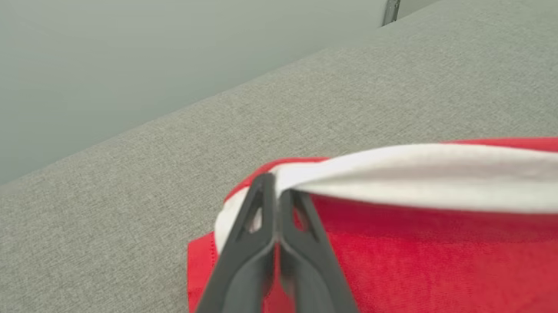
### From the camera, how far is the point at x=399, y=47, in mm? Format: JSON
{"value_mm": 390}

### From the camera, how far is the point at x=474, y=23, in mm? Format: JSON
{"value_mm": 436}

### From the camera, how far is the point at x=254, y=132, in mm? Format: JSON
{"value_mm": 288}

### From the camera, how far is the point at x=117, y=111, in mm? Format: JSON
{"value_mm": 544}

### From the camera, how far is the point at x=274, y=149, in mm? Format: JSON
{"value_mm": 272}

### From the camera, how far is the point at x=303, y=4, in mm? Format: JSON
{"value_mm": 641}

